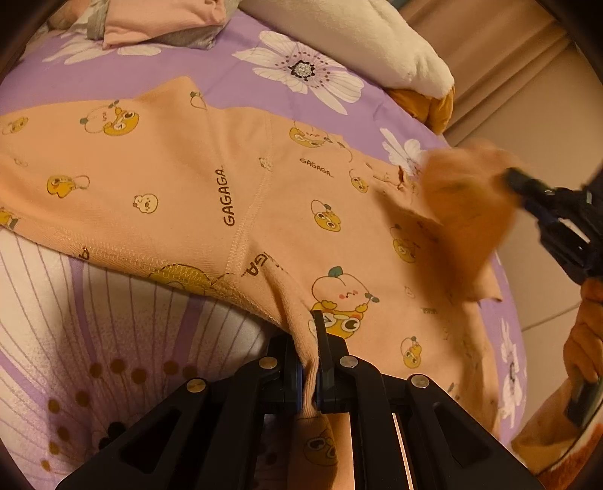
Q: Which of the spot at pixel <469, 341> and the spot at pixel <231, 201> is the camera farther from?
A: The spot at pixel <469, 341>.
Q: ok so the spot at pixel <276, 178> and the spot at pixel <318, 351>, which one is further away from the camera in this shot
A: The spot at pixel <276, 178>.
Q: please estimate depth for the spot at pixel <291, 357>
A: 8.5 cm.
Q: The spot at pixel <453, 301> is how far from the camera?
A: 20.7 cm.
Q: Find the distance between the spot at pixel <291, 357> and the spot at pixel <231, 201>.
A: 7.9 cm.
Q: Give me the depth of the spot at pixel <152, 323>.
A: 7.4 cm.
